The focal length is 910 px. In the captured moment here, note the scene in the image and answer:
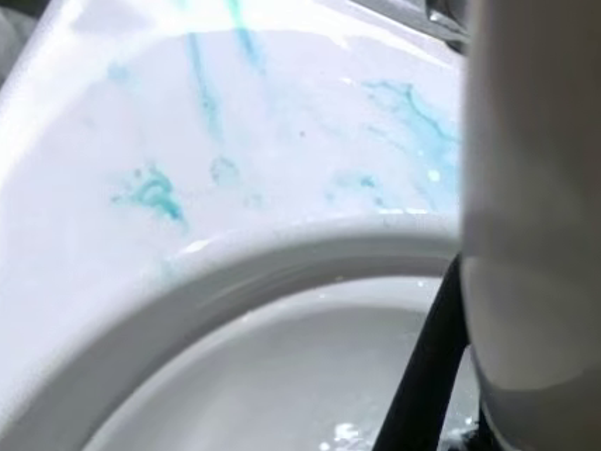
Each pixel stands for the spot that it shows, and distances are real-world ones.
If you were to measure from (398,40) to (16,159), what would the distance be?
12.9 cm

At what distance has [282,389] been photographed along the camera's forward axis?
1.240 feet

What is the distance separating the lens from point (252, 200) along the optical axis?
0.300 metres

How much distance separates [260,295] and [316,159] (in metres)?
0.067

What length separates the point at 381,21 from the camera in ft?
0.974

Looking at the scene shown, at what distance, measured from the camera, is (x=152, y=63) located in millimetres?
314

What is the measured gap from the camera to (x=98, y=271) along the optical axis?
30.7 cm

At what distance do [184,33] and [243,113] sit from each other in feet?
0.107

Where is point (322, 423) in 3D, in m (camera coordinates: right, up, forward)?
(0.010, -0.087, 0.400)

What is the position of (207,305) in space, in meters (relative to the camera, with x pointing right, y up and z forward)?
(-0.030, -0.028, 0.329)

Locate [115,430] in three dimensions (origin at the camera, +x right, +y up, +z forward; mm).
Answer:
(-65, -75, 348)

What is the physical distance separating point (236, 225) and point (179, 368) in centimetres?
7.7

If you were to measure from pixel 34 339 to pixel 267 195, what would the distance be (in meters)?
0.086

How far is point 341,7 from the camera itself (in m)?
0.300

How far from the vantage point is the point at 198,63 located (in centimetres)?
31.0

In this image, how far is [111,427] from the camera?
1.135 ft

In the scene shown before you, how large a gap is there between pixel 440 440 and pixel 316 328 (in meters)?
0.267

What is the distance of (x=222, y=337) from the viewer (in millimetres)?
349
